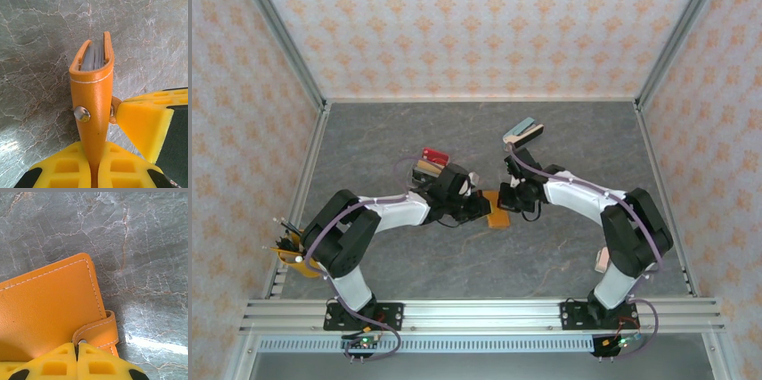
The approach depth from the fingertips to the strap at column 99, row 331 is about 1 cm.
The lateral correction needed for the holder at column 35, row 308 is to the left.
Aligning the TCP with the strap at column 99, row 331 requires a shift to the right.
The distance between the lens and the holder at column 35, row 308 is 9 cm.
